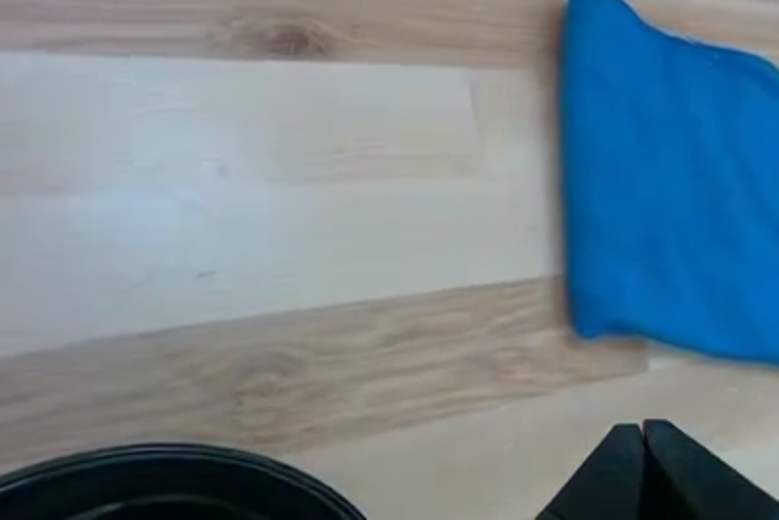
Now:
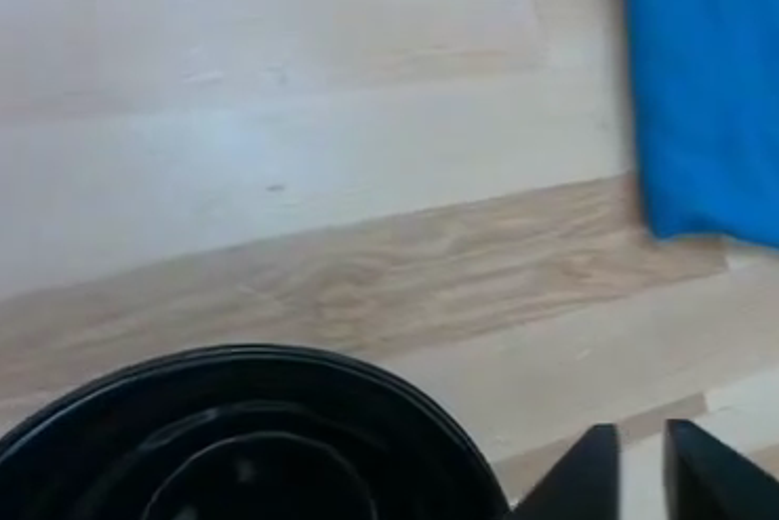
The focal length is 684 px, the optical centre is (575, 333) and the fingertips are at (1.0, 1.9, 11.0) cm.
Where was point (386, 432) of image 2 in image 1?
out of view
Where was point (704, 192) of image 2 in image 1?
[628, 297]
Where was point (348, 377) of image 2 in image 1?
[265, 477]
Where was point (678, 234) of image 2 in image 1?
[602, 335]
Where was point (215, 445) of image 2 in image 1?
out of view
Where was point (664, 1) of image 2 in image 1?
[597, 120]
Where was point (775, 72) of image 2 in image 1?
[697, 190]
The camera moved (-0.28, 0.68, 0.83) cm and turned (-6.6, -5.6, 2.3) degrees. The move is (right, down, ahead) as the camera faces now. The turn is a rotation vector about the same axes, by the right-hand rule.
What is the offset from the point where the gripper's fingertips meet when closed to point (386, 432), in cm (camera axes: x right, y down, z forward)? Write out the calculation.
In image 1: out of view, so can't triangulate
Depth by eye: about 16.8 cm
Right of the camera = (x - centre x) * depth / focal length = (386 - 575) * 16.8 / 684 = -4.6 cm
Down from the camera = (y - centre y) * depth / focal length = (432 - 333) * 16.8 / 684 = 2.4 cm
Offset = (right, down, depth) - fingertips = (-4.6, 2.4, 16.8) - (1.0, 1.9, 11.0) = (-5.6, 0.5, 5.8) cm
If I closed now, would that point be between the fingertips? no
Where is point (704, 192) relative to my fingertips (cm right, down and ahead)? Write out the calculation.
In image 1: (628, 297)
Lens distortion: small
With the camera's turn undone = (628, 297) rotated by (6.6, 5.6, -2.3) degrees = (694, 213)
Disparity in y = 213 - 192 = 21 px
Pixels from centre = 213 - 333 = -120 px
Depth = (focal length * move down - pixels from centre * move ahead) / disparity = (684 * 0.68 - (-120) * 0.83) / 21 = (465.12 - (-99.6)) / 21 = 564.72 / 21 = 26.9 cm
Right of the camera = (x - centre x) * depth / focal length = (704 - 575) * 26.9 / 684 = 5.1 cm
Down from the camera = (y - centre y) * depth / focal length = (192 - 333) * 26.9 / 684 = -5.5 cm
Offset = (right, down, depth) - fingertips = (5.1, -5.5, 26.9) - (1.0, 1.9, 11.0) = (4.1, -7.4, 15.9) cm
If I closed now, would that point be between the fingertips? no
